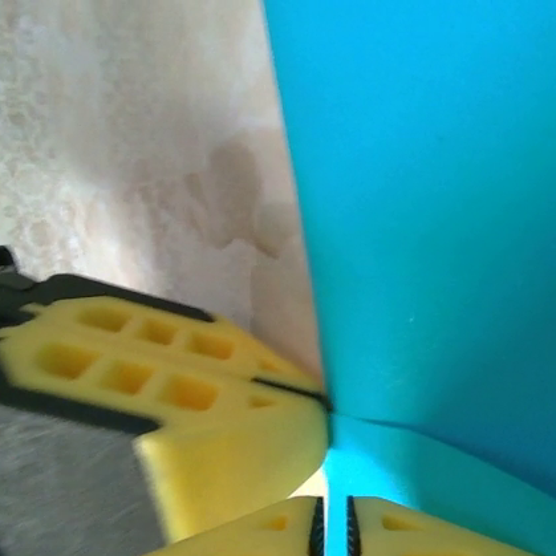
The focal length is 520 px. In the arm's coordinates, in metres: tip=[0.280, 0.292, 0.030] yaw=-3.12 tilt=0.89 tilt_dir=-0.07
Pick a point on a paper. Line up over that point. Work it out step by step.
Paper: pixel (532, 199)
Going straight down, the gripper lands at: (398, 485)
Error right in the image ≈ 0.019 m
Error up in the image ≈ 0.057 m
Image right, in the arm's axes = (cos(yaw), sin(yaw)) = (cos(-3.12), sin(-3.12)) = (-1.000, -0.022)
Image up, in the arm's axes = (-sin(yaw), cos(yaw)) = (0.022, -1.000)
Move = error right × image right + error up × image up = 0.019 × (-1.000, -0.022) + 0.057 × (0.022, -1.000) = (-0.018, -0.057) m
Target = tip + move = (0.280, 0.292) + (-0.018, -0.057) = (0.262, 0.235) m
Length of the move = √((-0.018)² + (-0.057)²) = 0.060 m
Lined up before the move (within 0.02 m)? 0.060 ≥ 0.02, so no
